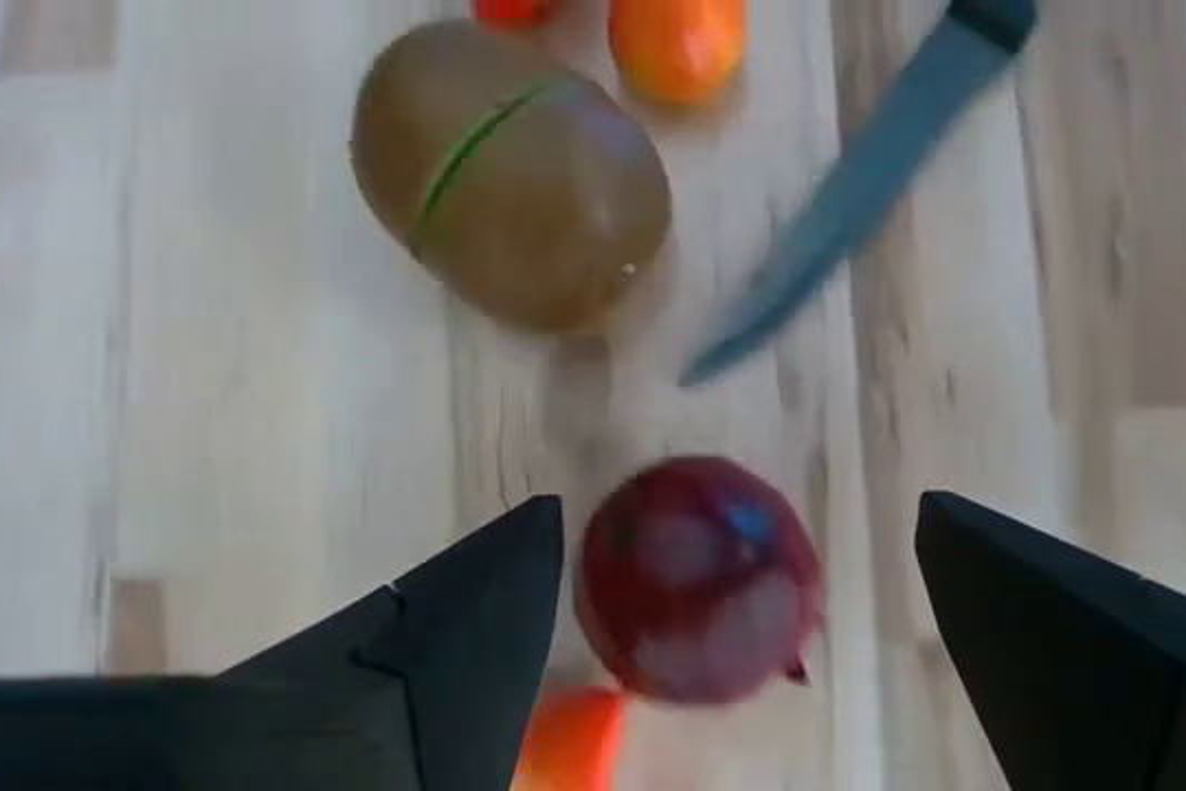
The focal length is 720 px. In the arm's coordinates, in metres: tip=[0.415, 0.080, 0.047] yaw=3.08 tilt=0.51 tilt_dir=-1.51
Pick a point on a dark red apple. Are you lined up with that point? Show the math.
Dark red apple: pixel (699, 583)
Spot straight below the gripper: (753, 517)
Gap right in the image ≈ -0.010 m
Gap up in the image ≈ -0.012 m
Image right, in the arm's axes = (cos(yaw), sin(yaw)) = (cos(3.08), sin(3.08)) = (-0.998, 0.062)
Image up, in the arm's axes = (-sin(yaw), cos(yaw)) = (-0.062, -0.998)
Move = gap right · image right + gap up · image up = -0.010 · (-0.998, 0.062) + (-0.012) · (-0.062, -0.998) = (0.011, 0.011) m
Goal = tip + move = (0.415, 0.080) + (0.011, 0.011) = (0.426, 0.091) m
Length of the move = √(0.011² + 0.011²) = 0.016 m
Lined up (within 0.02 m)? 0.016 < 0.02, so yes
